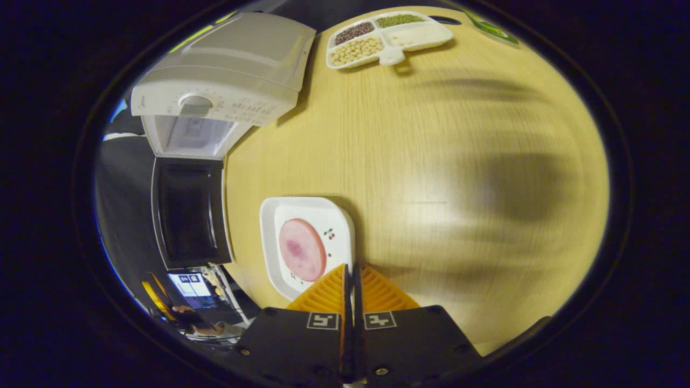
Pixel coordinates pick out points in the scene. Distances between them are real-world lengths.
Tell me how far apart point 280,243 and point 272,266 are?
5.3cm

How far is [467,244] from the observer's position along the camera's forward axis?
9.3 cm

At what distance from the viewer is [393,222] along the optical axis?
129 mm

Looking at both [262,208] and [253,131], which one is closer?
[262,208]

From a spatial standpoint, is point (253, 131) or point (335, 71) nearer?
point (335, 71)

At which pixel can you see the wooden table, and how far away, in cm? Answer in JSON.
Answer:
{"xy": [431, 161], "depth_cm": 10.9}

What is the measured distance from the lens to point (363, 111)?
0.461 feet

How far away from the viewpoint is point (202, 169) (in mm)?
371

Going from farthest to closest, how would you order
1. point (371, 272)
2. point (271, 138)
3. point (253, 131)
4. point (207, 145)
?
point (207, 145) > point (253, 131) > point (271, 138) > point (371, 272)

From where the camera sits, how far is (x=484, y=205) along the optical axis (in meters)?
0.086

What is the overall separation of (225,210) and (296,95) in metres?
0.449

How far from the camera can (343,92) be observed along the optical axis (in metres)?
0.153

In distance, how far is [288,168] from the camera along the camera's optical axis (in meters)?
0.212

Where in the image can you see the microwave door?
(188, 213)

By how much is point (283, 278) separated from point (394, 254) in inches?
7.20

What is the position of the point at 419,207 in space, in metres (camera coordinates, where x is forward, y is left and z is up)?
(0.116, -0.051, -0.008)

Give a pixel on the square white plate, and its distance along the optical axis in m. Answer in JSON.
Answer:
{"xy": [269, 237], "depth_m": 0.218}

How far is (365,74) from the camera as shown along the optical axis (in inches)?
5.31

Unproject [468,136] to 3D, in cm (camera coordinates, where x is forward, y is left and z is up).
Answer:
(9.0, -8.3, 4.7)

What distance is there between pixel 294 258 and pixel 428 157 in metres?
0.183
